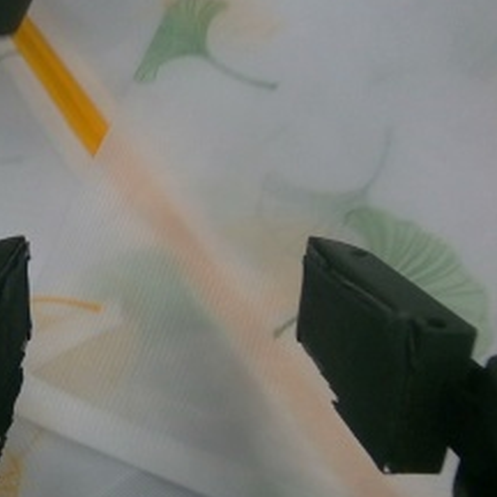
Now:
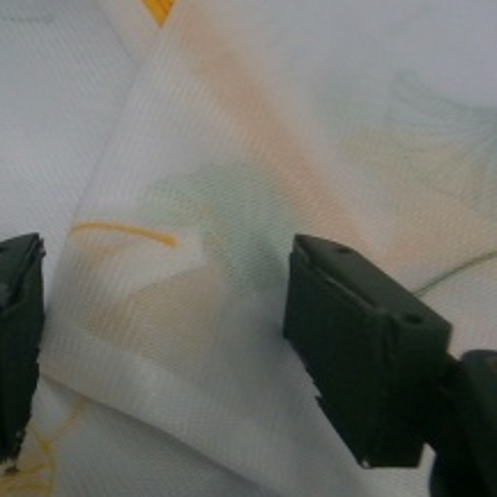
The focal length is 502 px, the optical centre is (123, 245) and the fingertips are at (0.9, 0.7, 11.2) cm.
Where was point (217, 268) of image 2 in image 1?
[131, 326]
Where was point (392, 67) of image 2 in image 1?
[260, 171]
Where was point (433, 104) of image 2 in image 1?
[291, 194]
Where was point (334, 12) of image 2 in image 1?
[218, 135]
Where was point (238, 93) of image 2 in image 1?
[148, 199]
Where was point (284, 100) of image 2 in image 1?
[182, 201]
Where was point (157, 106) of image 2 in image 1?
[91, 213]
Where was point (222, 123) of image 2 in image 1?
[137, 221]
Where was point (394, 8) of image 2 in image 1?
[262, 127]
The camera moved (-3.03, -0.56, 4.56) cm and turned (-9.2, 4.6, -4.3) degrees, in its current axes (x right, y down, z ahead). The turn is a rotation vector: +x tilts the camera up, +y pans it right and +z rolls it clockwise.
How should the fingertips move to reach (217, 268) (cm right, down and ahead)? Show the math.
Same point in image 1: (131, 326)
Lens distortion: small
Without the rotation = (131, 326) rotated by (9.2, -4.6, 4.3) degrees = (88, 244)
Parallax in x = 88 - 217 = -129 px
Pixels from centre = 88 - 123 = -35 px
Depth = (focal length * move right - pixels from centre * move ahead) / parallax = (502 * (-3.03) - (-35) * 4.56) / (-129) = (-1521.06 - (-159.6)) / (-129) = -1361.46 / (-129) = 10.6 cm
Right of the camera = (x - centre x) * depth / focal length = (217 - 123) * 10.6 / 502 = 2.0 cm
Down from the camera = (y - centre y) * depth / focal length = (268 - 245) * 10.6 / 502 = 0.5 cm
Offset = (right, down, depth) - fingertips = (2.0, 0.5, 10.6) - (0.9, 0.7, 11.2) = (1.1, -0.2, -0.6) cm
Is that point where the fingertips would close? yes
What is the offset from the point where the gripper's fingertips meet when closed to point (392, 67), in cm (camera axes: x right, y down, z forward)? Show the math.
Same point in image 1: (260, 171)
Lens distortion: small
Without the rotation = (260, 171) rotated by (9.2, -4.6, 4.3) degrees = (230, 98)
Parallax in x = 230 - 392 = -162 px
Pixels from centre = 230 - 123 = 107 px
Depth = (focal length * move right - pixels from centre * move ahead) / parallax = (502 * (-3.03) - 107 * 4.56) / (-162) = (-1521.06 - 487.92) / (-162) = -2008.98 / (-162) = 12.4 cm
Right of the camera = (x - centre x) * depth / focal length = (392 - 123) * 12.4 / 502 = 6.6 cm
Down from the camera = (y - centre y) * depth / focal length = (67 - 245) * 12.4 / 502 = -4.4 cm
Offset = (right, down, depth) - fingertips = (6.6, -4.4, 12.4) - (0.9, 0.7, 11.2) = (5.7, -5.1, 1.2) cm
Is that point where the fingertips would close? no
